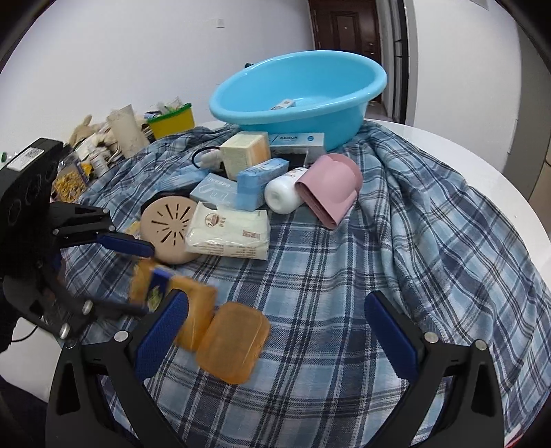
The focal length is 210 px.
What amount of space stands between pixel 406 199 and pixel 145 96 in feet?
3.356

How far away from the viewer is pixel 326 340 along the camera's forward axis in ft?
0.438

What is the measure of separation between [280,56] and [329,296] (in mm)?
490

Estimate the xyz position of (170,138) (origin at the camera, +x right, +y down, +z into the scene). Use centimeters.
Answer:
(-26.6, -23.7, 45.9)

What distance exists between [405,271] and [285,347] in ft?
0.368

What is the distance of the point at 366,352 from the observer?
0.125 metres

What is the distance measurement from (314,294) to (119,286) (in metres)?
0.220

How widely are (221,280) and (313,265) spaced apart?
0.086 m

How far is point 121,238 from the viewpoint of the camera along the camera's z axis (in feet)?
0.509

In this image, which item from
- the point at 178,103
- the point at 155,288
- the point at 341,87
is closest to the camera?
the point at 155,288

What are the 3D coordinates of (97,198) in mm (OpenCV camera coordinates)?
(-391, -71, 344)

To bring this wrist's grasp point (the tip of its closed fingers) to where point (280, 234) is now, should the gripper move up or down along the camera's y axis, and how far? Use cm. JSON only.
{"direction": "up", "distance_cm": 3.2}

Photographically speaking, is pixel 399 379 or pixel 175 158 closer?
pixel 399 379

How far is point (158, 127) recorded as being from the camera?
0.512 m

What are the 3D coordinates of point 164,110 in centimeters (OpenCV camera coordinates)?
(-31.9, -34.9, 48.3)

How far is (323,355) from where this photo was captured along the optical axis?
12.7cm

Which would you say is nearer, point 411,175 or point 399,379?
point 399,379

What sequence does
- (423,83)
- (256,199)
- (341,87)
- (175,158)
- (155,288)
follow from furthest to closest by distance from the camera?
(423,83) > (175,158) > (341,87) > (256,199) > (155,288)

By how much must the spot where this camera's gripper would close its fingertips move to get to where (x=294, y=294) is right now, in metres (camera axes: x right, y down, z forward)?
(0.016, 0.017, 0.042)

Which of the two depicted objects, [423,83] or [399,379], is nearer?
[399,379]

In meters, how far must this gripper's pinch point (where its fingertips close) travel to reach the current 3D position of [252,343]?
0.044

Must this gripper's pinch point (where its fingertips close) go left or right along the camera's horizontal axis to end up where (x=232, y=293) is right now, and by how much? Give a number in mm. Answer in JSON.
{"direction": "left", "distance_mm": 38}

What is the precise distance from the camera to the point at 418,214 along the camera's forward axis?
0.181 metres

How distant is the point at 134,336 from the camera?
0.210 feet

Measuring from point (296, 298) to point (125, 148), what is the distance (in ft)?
1.979

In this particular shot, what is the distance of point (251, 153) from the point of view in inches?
9.11

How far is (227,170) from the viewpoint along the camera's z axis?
263 millimetres
